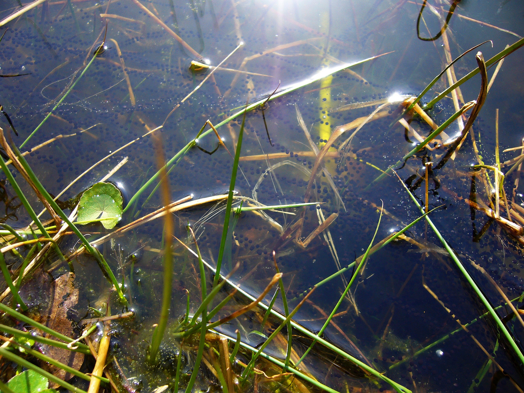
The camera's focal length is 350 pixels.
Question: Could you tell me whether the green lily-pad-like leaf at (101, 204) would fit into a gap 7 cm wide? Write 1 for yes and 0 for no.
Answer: 1

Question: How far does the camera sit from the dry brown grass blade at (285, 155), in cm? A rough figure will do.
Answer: ~26 cm

